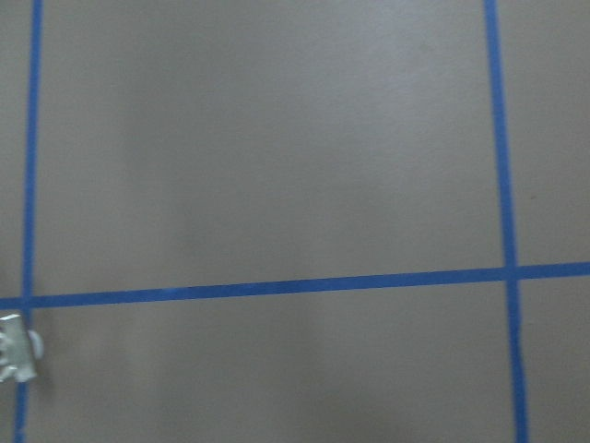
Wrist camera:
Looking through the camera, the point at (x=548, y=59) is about 13.4 inches away.
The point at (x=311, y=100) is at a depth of 14.0 inches.
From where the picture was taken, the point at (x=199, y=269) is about 13.8 inches away.
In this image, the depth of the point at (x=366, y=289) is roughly 13.2 inches.
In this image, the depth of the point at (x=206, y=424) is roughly 13.2 inches.
